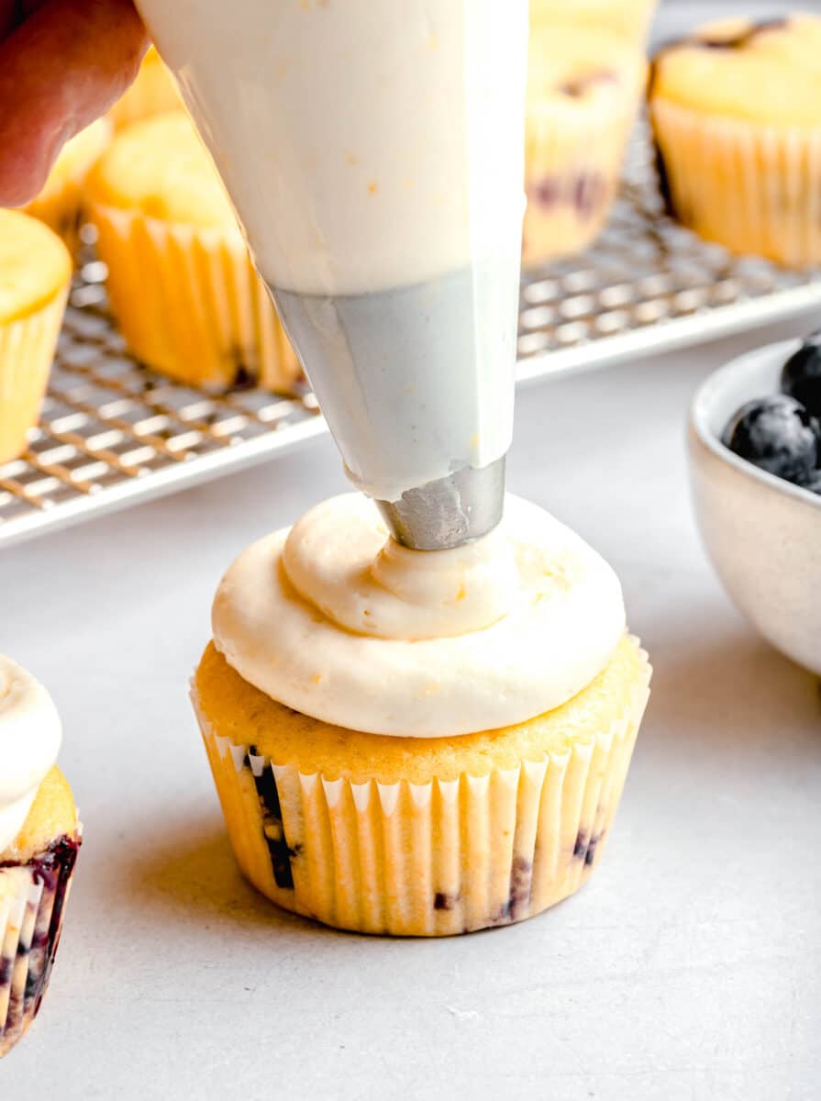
Operator: What's the distance between the fresh blueberry seen at (x=776, y=437) and the swirl of white frosting seen at (x=417, y=622)? A rough figure will do.
Robot: 3 in.
